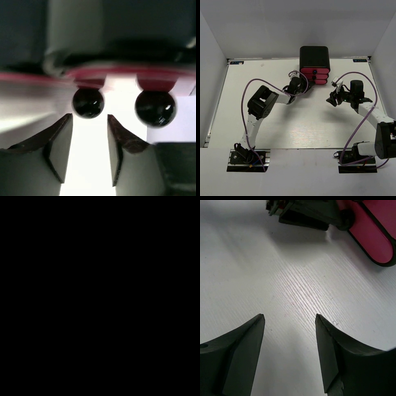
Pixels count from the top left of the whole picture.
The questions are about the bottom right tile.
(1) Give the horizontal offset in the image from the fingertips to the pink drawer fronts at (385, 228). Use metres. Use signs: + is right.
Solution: 0.121
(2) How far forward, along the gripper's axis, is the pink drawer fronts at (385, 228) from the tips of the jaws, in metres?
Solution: 0.120
